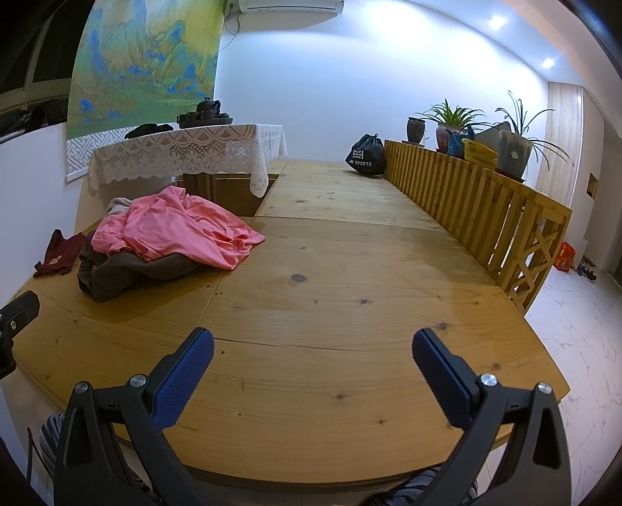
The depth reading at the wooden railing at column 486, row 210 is 55.9 centimetres.
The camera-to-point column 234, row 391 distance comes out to 25.5 centimetres.
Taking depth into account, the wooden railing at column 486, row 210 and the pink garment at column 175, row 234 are 80.6 centimetres apart.
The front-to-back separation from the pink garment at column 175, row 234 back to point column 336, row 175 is 99.1 centimetres.
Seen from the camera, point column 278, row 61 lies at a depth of 147.6 centimetres.
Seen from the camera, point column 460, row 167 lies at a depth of 68.3 centimetres.
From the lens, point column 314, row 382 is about 28.1 centimetres away.
